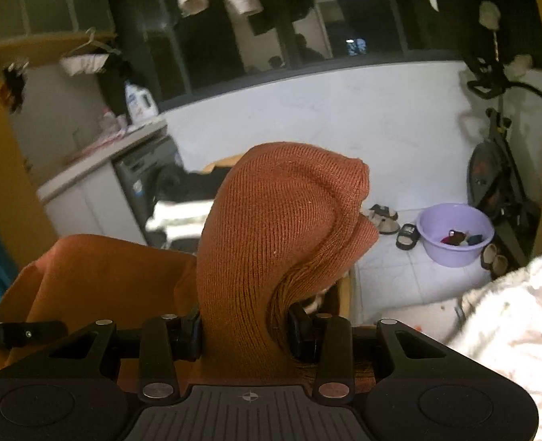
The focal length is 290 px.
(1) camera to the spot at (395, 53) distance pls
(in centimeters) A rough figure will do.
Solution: approximately 157 centimeters
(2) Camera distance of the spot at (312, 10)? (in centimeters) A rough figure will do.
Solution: approximately 154 centimeters
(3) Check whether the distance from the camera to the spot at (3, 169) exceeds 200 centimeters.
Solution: no
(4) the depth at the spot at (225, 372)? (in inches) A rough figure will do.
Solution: approximately 4 inches
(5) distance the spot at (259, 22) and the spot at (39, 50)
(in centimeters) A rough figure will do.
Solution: approximately 135 centimeters
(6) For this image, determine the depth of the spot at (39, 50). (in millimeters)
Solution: approximately 1109 millimeters
